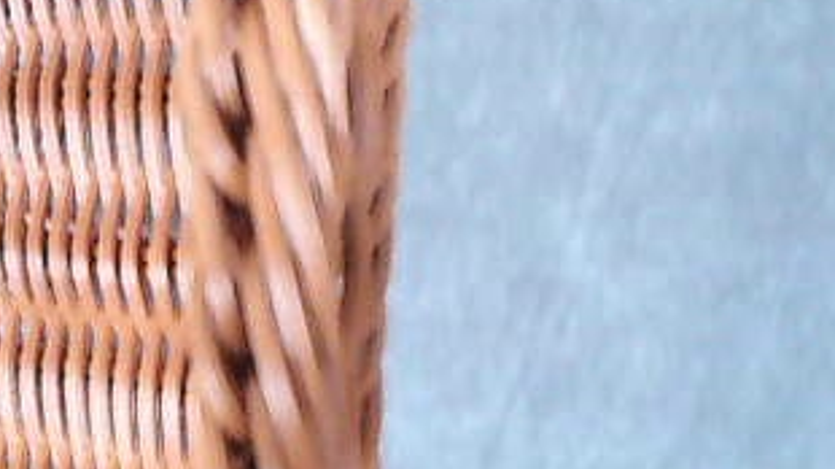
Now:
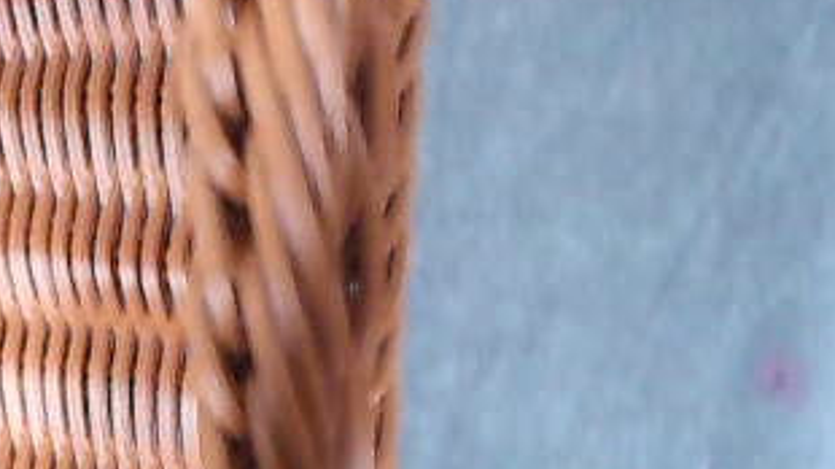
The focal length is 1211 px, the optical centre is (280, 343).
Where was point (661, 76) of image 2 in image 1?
[460, 278]
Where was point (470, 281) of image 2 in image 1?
hidden
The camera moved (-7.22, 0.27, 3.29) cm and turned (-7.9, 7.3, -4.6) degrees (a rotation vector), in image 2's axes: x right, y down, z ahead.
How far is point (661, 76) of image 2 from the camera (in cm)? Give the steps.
Match in image 1: (460, 278)
Lens distortion: small
With the camera's turn undone = (460, 278) rotated by (7.9, -7.3, 4.6) degrees = (317, 118)
Disparity in x = 317 - 661 = -344 px
Pixels from centre = 317 - 280 = 37 px
Depth = (focal length · move right - pixels from centre · move ahead) / disparity = (1211 · (-7.22) - 37 · 3.29) / (-344) = (-8743.42 - 121.73) / (-344) = -8865.15 / (-344) = 25.8 cm
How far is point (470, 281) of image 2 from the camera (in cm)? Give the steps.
Match in image 1: hidden, so can't triangulate
Estimated depth ≈ 27.6 cm
